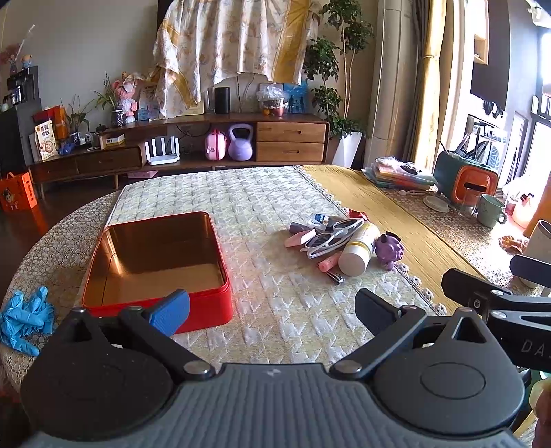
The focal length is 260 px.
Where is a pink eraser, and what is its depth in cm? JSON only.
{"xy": [297, 240], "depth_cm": 44.6}
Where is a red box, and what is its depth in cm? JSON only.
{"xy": [142, 260], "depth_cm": 38.9}
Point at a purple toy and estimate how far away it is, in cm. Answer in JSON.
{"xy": [389, 249], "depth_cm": 38.5}
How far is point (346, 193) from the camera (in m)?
0.648
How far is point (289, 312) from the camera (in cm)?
32.5
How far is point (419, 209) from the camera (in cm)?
60.8
